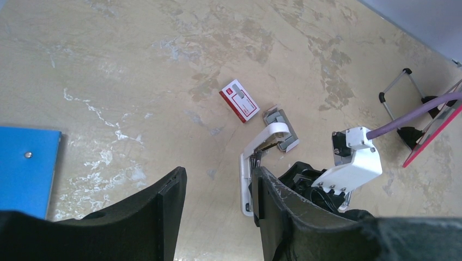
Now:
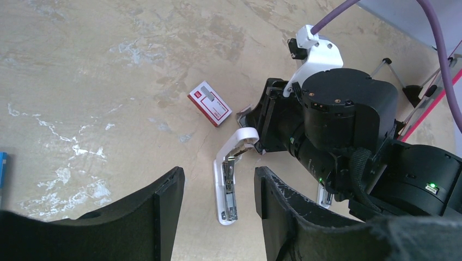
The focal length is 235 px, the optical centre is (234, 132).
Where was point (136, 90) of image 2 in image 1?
[173, 84]
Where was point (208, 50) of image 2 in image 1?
[239, 51]
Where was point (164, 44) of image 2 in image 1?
[200, 43]
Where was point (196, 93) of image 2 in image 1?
[228, 90]
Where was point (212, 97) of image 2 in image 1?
[242, 95]
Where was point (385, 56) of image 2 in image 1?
[405, 66]
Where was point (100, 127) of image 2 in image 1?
[140, 115]
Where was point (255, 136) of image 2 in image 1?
[286, 131]
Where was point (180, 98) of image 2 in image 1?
[212, 93]
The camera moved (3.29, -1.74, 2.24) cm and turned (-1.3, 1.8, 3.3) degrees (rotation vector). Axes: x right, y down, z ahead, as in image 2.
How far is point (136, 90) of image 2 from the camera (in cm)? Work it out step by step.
In image 1: (173, 84)
Lens distortion: small
With the camera's turn undone = (173, 84) rotated by (1.3, -1.8, -3.3) degrees = (162, 82)
Parallax in x = 162 − 136 = 26 px
Pixels from centre = 162 − 234 = -72 px
Depth = (focal length × move right − pixels from centre × move ahead) / parallax = (235 × 3.29 − (-72) × 2.24) / 26 = (773.15 − (-161.28)) / 26 = 934.43 / 26 = 35.9 cm
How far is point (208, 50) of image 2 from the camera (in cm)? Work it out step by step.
In image 1: (239, 51)
Lens distortion: small
With the camera's turn undone = (239, 51) rotated by (1.3, -1.8, -3.3) degrees = (227, 45)
Parallax in x = 227 − 208 = 19 px
Pixels from centre = 227 − 234 = -7 px
Depth = (focal length × move right − pixels from centre × move ahead) / parallax = (235 × 3.29 − (-7) × 2.24) / 19 = (773.15 − (-15.68)) / 19 = 788.83 / 19 = 41.5 cm
